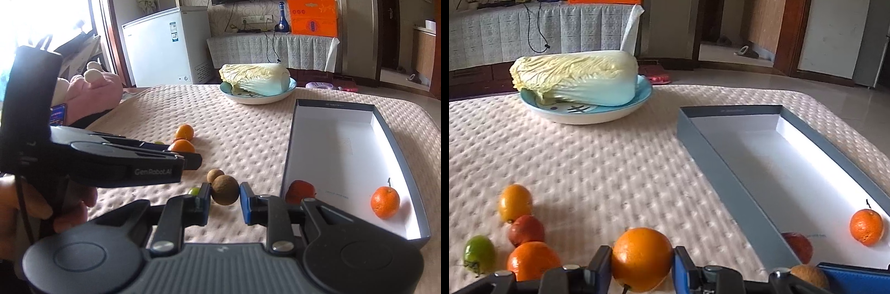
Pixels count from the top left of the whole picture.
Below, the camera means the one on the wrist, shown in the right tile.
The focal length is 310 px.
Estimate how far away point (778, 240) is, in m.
0.215
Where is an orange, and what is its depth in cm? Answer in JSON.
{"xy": [643, 264], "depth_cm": 13.6}
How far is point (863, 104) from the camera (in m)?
2.207
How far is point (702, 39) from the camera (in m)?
3.156
